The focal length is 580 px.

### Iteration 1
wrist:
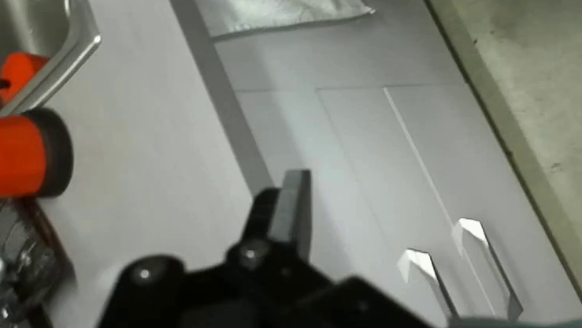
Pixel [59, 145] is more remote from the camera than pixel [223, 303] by 62.9 centimeters.
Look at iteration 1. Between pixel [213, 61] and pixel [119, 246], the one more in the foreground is pixel [213, 61].

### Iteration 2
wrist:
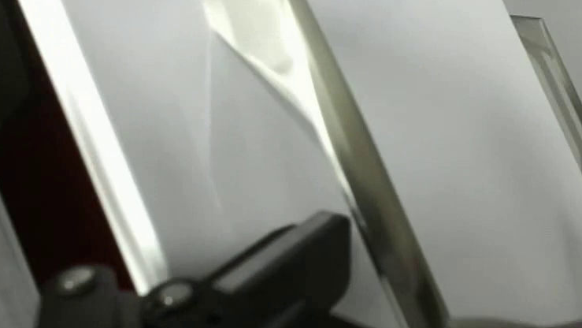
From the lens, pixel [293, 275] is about 11.6 centimeters away.
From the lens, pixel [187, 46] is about 15.1 centimeters away.
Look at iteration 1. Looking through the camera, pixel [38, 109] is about 77.4 centimeters away.
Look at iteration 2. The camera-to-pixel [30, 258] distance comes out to 19.8 centimeters.
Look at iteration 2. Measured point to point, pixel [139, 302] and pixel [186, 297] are 0.8 centimeters apart.
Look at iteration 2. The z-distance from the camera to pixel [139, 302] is 10.5 centimeters.
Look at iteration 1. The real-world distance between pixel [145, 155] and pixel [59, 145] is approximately 14.2 centimeters.
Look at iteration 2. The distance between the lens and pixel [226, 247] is 14.2 centimeters.
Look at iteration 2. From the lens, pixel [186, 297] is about 10.6 centimeters away.
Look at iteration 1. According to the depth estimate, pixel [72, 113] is 74.5 centimeters from the camera.
